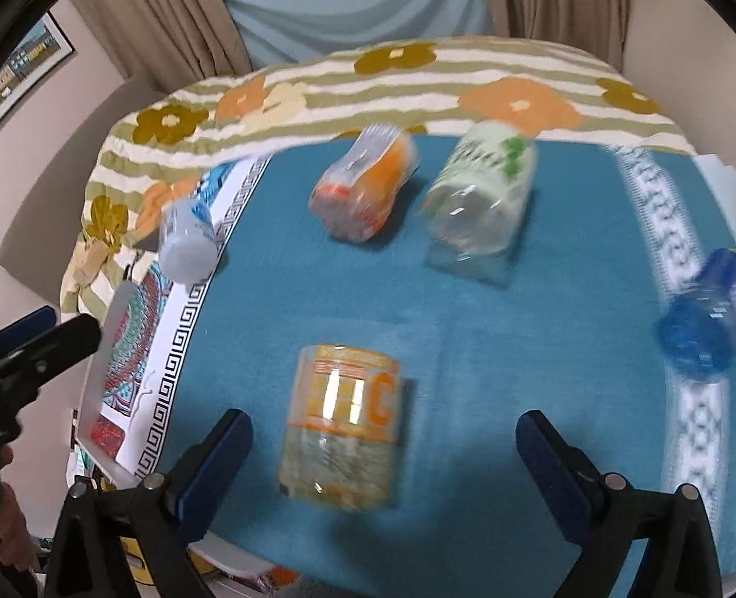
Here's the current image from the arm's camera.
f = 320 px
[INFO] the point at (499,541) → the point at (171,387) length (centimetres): 28.3
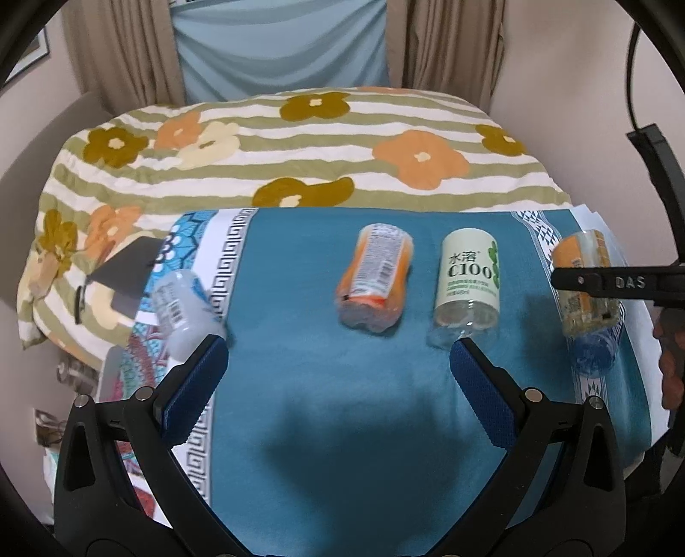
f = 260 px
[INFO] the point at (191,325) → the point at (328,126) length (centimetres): 76.7
